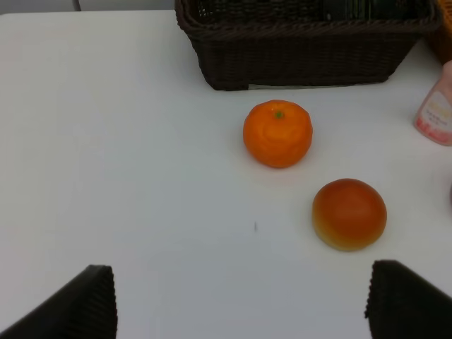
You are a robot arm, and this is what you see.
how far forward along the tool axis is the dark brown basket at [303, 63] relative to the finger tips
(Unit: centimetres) 37.6
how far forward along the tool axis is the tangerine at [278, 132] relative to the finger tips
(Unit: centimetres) 29.2
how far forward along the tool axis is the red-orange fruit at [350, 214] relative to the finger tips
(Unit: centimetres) 21.0
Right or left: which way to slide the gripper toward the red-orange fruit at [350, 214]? right
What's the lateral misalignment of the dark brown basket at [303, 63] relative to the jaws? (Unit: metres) 0.079 to the right
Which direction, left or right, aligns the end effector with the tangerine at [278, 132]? right
